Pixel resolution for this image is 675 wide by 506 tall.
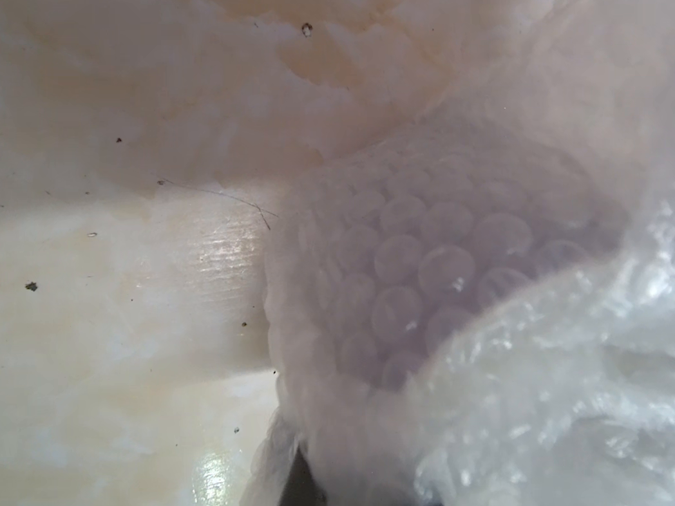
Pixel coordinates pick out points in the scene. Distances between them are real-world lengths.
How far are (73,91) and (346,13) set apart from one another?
0.085 meters

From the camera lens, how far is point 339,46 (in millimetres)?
133

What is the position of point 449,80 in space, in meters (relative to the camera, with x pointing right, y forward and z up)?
(0.039, 0.144, 0.057)

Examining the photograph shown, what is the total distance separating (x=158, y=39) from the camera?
122 mm

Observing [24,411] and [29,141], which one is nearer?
[29,141]

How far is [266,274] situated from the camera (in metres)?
0.160

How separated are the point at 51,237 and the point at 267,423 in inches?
4.22

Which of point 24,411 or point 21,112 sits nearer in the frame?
point 21,112

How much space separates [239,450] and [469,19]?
0.597ft

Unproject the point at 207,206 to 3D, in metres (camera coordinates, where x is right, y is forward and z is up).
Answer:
(-0.044, 0.147, 0.015)

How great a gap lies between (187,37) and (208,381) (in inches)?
4.66

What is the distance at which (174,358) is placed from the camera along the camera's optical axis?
0.555ft

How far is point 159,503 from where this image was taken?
0.197 meters

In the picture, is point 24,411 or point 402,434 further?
point 24,411

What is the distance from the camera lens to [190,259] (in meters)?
0.154

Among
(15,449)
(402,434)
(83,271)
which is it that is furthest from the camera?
(15,449)

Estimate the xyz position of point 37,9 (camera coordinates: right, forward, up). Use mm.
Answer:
(-82, 114, 63)

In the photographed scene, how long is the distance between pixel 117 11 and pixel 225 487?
0.586ft

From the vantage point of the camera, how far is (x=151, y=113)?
131 millimetres

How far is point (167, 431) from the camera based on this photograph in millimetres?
183

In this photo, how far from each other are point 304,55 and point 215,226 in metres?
0.062

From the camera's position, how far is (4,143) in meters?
0.127

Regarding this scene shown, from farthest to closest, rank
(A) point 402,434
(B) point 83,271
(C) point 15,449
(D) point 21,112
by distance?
1. (C) point 15,449
2. (B) point 83,271
3. (D) point 21,112
4. (A) point 402,434
